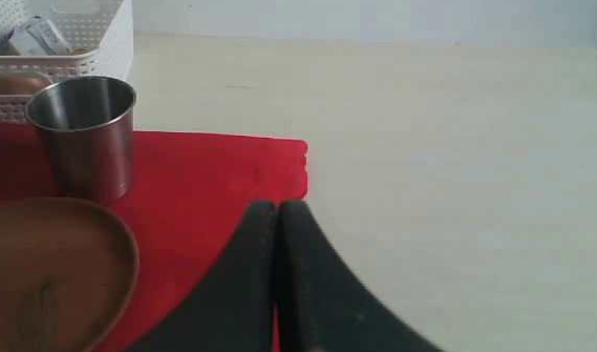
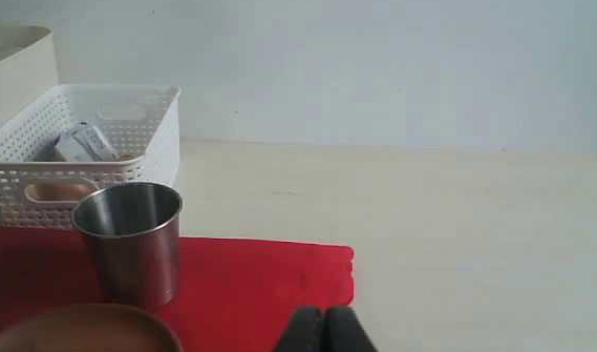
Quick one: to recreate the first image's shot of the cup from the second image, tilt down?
yes
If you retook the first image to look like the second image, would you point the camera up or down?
up
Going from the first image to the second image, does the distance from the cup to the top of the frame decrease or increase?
increase
